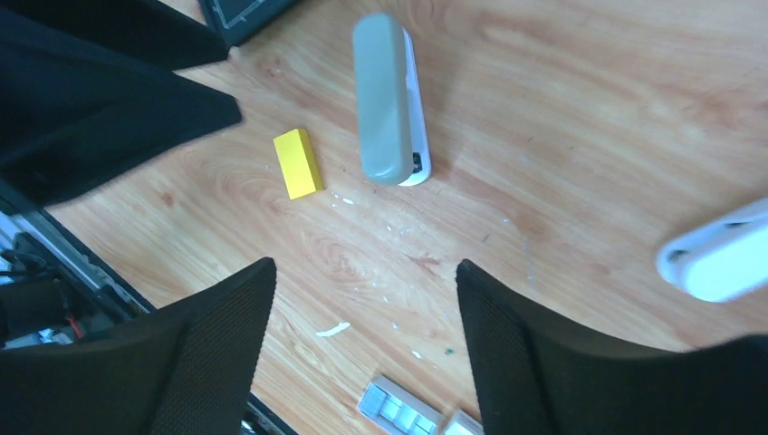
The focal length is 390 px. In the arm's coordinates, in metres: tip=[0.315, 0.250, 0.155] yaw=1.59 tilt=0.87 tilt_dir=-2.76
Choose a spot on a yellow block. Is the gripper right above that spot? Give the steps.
Yellow block: at (292, 144)
Going straight down, the gripper lands at: (446, 231)
Error right in the image ≈ -0.117 m
Error up in the image ≈ 0.062 m
Image right, in the arm's axes = (cos(yaw), sin(yaw)) = (cos(1.59), sin(1.59)) = (-0.019, 1.000)
Image up, in the arm's axes = (-sin(yaw), cos(yaw)) = (-1.000, -0.019)
Move = error right * image right + error up * image up = -0.117 * (-0.019, 1.000) + 0.062 * (-1.000, -0.019) = (-0.060, -0.118) m
Target = tip + move = (0.315, 0.250) + (-0.060, -0.118) = (0.255, 0.132) m
Length of the move = sqrt((-0.060)^2 + (-0.118)^2) = 0.132 m
Lined up (within 0.02 m)? 0.132 >= 0.02, so no
